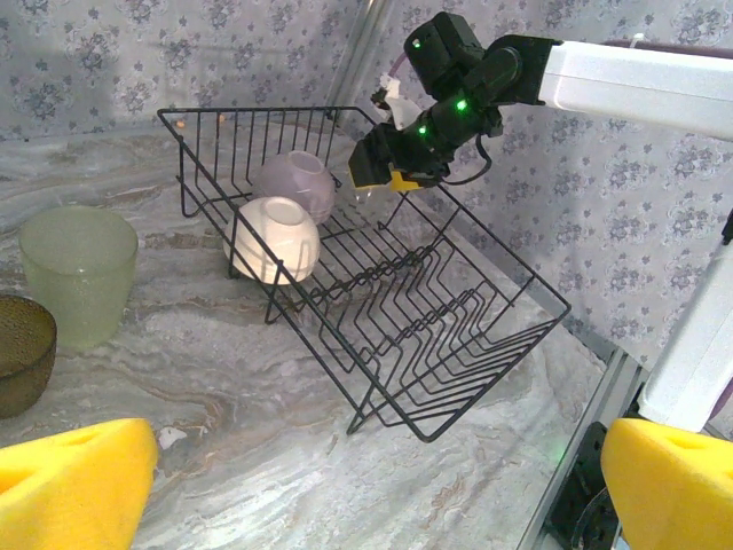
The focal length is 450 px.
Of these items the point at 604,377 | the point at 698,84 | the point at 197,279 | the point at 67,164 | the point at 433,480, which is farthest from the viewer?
the point at 604,377

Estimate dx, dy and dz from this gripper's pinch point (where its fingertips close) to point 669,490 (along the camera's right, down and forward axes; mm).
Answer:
(48, 1, -20)

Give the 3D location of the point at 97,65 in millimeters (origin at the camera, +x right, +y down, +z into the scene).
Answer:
(-353, -270, 572)

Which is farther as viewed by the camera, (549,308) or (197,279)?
(549,308)

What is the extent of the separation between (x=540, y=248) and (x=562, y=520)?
0.47 meters

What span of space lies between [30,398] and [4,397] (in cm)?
2.9

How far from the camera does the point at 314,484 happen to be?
0.41 meters

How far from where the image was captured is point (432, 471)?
46.5 centimetres

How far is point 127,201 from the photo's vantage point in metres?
0.55

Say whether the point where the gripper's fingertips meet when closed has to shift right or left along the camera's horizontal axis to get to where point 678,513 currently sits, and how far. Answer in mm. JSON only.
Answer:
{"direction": "right", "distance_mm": 48}

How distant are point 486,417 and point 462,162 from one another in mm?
493

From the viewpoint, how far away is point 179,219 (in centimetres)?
56.0

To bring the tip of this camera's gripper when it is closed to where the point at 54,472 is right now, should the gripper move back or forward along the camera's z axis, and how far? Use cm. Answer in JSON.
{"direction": "back", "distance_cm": 2.5}

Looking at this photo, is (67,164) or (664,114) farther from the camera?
(67,164)

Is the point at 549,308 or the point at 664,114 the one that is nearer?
the point at 664,114

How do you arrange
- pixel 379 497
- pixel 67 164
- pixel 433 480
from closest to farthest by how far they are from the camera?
pixel 379 497
pixel 433 480
pixel 67 164

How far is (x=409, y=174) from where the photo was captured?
0.55m

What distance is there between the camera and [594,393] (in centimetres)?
66.3

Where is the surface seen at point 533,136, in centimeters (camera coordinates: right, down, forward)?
(27.2, -23.5, 75.7)

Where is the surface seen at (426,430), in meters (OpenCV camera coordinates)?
(0.060, 0.171, 0.496)

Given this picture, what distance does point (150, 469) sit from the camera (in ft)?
0.31

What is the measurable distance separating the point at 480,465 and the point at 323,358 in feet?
0.69

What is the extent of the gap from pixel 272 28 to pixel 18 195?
454 mm

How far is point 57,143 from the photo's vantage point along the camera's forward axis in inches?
22.15

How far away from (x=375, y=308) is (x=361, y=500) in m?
0.24

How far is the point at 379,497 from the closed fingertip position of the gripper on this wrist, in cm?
37.4

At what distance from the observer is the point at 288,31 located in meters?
0.75
